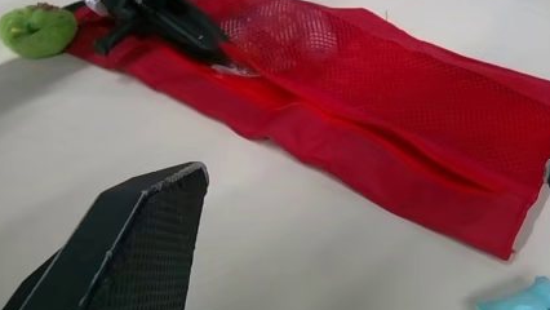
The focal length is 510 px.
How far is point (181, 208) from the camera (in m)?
0.09
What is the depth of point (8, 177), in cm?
31.2
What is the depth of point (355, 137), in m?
0.32
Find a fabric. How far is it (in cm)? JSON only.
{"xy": [446, 137], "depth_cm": 32.5}
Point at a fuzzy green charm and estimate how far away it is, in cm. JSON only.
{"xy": [39, 31], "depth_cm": 40.9}
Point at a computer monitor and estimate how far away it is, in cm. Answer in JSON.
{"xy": [122, 268], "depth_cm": 6.5}
